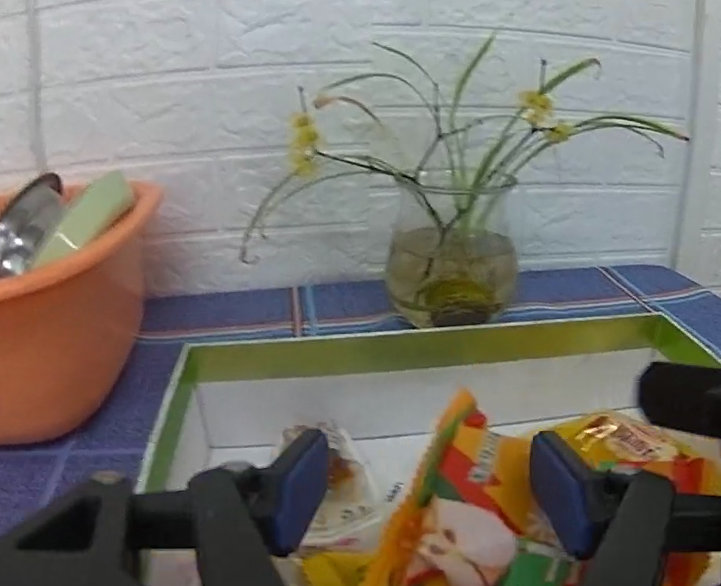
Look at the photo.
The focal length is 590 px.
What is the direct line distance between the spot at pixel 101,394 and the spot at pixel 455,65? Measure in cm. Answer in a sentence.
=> The direct distance between the spot at pixel 101,394 and the spot at pixel 455,65 works out to 40.0 centimetres.
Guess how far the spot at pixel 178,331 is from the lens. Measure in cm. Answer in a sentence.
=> The spot at pixel 178,331 has a depth from the camera of 48.2 centimetres.
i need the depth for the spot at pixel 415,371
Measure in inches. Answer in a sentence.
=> The camera sees the spot at pixel 415,371 at a depth of 12.5 inches.
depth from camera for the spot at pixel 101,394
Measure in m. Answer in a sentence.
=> Relative to the camera, the spot at pixel 101,394 sits at a depth of 0.355 metres.
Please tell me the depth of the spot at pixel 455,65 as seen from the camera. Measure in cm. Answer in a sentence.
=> In camera coordinates, the spot at pixel 455,65 has a depth of 50.4 centimetres.
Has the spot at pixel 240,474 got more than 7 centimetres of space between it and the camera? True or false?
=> true
